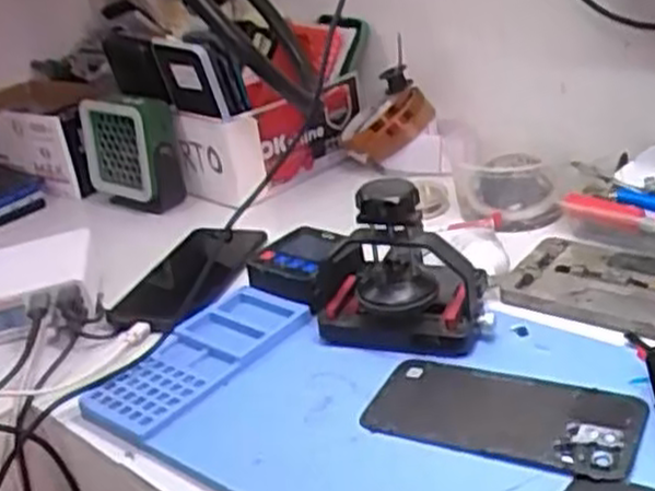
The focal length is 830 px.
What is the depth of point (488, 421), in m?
0.480
